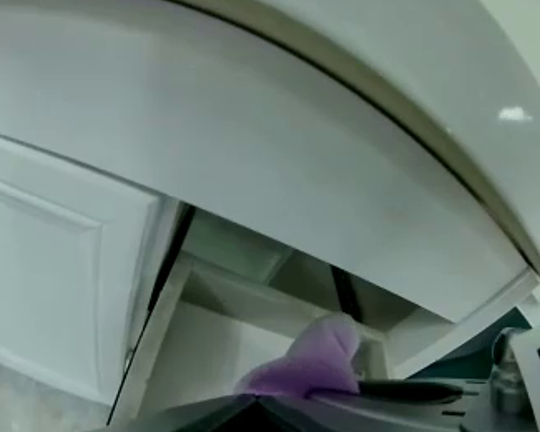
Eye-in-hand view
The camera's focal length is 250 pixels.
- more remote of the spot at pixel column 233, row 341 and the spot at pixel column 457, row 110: the spot at pixel column 233, row 341
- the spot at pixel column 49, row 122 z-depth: 10.9 cm
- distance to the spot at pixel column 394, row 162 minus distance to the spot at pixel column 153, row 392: -2.8 cm
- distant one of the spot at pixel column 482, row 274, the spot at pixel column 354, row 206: the spot at pixel column 482, row 274
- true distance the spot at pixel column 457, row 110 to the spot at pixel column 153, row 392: 25.5 cm
